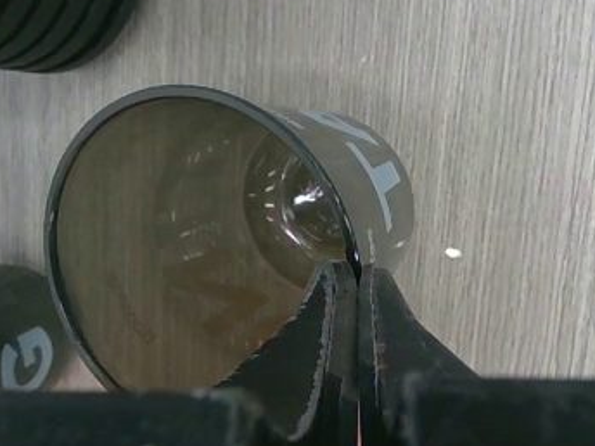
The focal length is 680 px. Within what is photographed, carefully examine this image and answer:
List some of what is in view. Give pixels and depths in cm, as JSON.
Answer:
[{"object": "single black coffee cup", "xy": [232, 237], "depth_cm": 22.4}]

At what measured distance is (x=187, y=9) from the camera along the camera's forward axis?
0.278 metres

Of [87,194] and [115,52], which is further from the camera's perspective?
[115,52]

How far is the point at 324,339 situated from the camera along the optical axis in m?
0.100

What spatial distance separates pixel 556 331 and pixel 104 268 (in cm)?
16.4

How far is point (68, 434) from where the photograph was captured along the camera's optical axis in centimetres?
3.5

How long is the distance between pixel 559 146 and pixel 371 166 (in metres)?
0.084

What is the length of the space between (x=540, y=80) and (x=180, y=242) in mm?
138

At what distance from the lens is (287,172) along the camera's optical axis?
22.7 cm

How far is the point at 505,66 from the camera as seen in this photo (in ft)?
0.788

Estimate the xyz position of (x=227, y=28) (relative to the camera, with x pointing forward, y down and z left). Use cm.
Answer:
(27.4, -7.8, 2.8)

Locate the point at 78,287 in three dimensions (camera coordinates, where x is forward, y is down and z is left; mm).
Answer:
(186, 17, 57)

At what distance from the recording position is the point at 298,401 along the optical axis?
0.252 feet

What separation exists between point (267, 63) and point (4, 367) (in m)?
0.155

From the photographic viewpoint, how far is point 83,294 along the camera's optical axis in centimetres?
18.7

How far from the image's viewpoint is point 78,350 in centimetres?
18.1

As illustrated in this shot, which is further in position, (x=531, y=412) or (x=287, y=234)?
(x=287, y=234)

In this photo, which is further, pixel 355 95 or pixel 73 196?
pixel 355 95
